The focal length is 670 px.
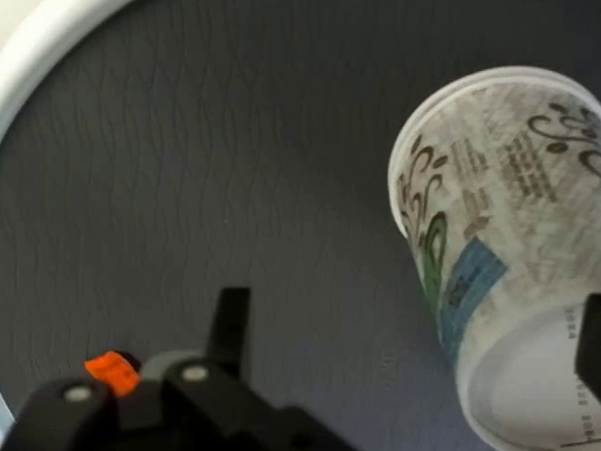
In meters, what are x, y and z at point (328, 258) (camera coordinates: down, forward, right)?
(0.015, 0.309, 0.013)

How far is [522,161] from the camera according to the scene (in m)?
0.212

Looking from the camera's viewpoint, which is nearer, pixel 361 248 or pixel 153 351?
pixel 361 248

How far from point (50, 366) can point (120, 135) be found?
148 millimetres

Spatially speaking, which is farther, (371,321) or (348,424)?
(348,424)

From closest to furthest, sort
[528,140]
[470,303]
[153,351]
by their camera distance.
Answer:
[470,303]
[528,140]
[153,351]

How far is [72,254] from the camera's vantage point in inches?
12.49

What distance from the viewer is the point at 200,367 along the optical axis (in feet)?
0.386

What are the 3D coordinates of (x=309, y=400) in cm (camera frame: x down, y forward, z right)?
(9.3, 35.7, 0.5)

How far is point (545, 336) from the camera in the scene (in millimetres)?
167

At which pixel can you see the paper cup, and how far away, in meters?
(544, 218), 0.187 meters

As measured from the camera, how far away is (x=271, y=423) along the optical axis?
0.313ft

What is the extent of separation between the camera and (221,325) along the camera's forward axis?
137mm

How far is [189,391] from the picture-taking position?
0.111 meters

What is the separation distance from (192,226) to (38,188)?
70 millimetres

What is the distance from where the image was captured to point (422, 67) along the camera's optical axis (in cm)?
25.9

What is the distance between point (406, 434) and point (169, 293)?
15.2cm

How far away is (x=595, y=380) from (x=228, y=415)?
0.093 meters
